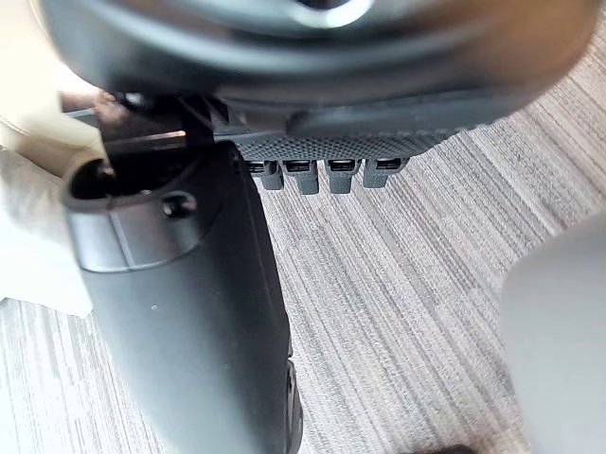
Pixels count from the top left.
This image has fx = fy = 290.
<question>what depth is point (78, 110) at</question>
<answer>about 5.3 cm</answer>
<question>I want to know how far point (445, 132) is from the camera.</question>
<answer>about 7.4 cm</answer>
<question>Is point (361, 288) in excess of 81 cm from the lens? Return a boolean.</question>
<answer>false</answer>
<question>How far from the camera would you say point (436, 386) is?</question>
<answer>about 53.2 cm</answer>
